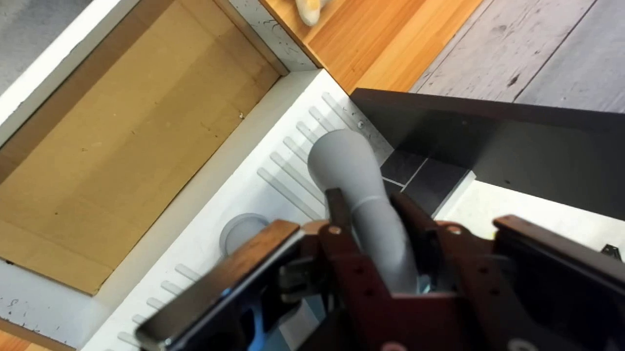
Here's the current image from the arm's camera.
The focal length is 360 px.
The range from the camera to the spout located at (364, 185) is 6.7 inches.
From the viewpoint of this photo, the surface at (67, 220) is 14.1 inches away.
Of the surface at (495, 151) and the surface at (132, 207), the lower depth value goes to the surface at (495, 151).
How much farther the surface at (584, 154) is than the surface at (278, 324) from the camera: 2.4 inches.
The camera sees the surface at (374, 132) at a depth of 14.2 inches.
